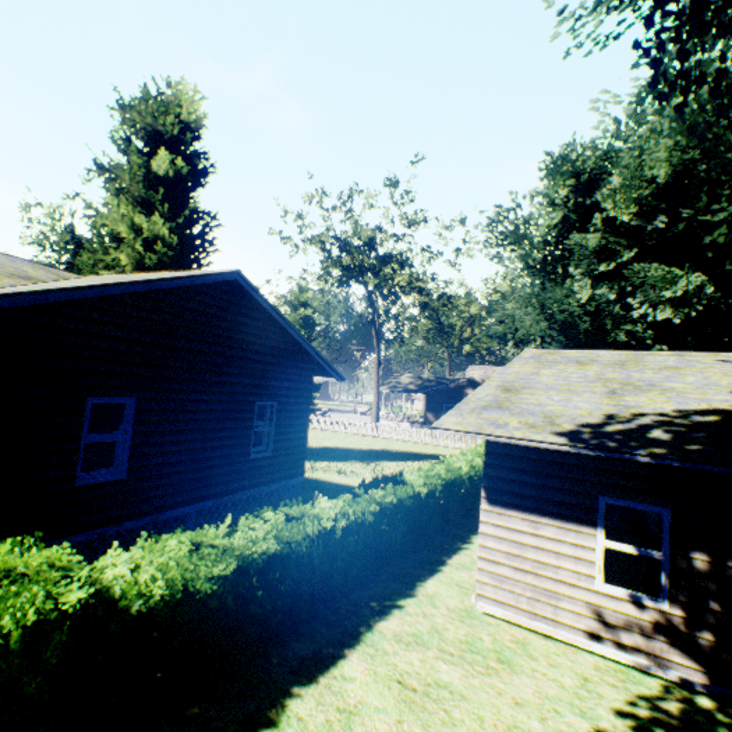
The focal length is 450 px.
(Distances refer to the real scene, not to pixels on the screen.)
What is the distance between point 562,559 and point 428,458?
2270cm

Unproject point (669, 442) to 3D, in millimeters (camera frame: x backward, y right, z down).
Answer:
(-7034, 4591, 1153)

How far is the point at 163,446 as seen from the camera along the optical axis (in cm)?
958

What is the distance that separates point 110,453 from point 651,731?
54.3 feet

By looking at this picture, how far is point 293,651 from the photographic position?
7.06 metres

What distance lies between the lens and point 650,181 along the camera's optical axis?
58.8ft

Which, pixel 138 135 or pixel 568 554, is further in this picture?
pixel 138 135

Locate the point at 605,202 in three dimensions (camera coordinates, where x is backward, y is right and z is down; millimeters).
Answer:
(-18442, 9713, -6661)

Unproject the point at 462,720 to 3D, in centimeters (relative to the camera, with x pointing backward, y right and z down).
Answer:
(-602, 123, 460)

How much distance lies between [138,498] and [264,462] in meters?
4.30

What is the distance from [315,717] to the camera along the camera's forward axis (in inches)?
226

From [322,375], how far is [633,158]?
48.1 ft

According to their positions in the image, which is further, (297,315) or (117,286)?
(297,315)

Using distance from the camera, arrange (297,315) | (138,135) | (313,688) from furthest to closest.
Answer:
(297,315)
(138,135)
(313,688)

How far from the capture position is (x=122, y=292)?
7.82 m

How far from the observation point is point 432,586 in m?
10.1

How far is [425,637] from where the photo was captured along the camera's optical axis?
7.92 meters

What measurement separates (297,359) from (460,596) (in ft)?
26.5

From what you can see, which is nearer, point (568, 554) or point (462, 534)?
point (568, 554)

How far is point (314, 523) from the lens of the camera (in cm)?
813

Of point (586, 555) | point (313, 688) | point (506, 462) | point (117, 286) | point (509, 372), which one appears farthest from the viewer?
point (509, 372)

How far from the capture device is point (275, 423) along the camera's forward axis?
13419 mm

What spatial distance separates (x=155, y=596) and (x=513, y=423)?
6.28 m
